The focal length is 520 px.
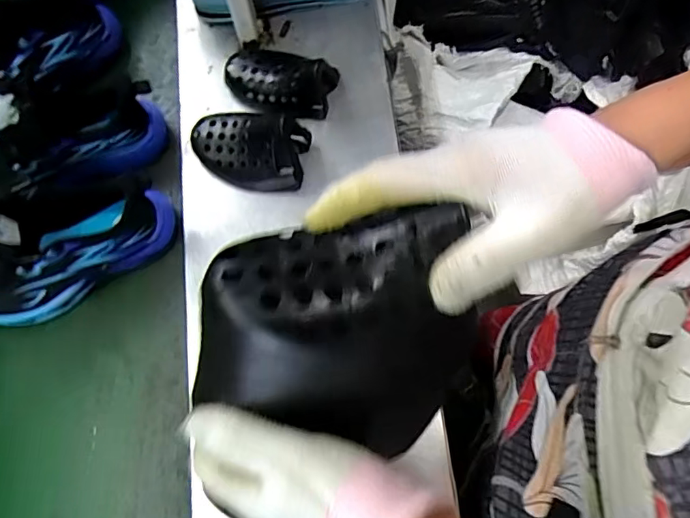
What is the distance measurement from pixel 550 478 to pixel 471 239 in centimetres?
29.3

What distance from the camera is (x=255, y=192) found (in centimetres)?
55.5

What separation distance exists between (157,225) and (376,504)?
38.2 cm

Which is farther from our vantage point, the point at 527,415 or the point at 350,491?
the point at 527,415

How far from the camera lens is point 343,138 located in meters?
0.58

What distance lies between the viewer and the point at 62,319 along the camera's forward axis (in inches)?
20.95

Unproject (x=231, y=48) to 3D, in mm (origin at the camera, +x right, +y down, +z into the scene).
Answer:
(-134, -249, 617)

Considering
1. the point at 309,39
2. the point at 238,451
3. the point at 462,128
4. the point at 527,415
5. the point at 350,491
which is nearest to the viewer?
the point at 350,491

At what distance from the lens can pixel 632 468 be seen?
0.32 metres

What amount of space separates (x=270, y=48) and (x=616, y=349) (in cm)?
47.0

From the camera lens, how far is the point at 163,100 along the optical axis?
0.60m

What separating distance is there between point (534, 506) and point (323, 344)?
319 mm

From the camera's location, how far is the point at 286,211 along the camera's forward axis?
0.55 meters

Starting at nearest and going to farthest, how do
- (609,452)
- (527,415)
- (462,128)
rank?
(609,452) → (527,415) → (462,128)

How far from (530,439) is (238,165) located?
0.39m

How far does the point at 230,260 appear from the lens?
239mm

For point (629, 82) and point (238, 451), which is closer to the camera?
point (238, 451)

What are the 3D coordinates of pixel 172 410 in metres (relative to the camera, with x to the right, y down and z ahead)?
(-0.168, 0.148, 0.507)

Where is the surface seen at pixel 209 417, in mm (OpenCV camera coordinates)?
(-66, 77, 253)

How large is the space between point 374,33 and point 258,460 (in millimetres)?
526

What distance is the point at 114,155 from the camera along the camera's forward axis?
541 millimetres

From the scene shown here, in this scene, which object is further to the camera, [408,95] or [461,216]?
[408,95]

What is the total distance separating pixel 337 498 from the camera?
220mm
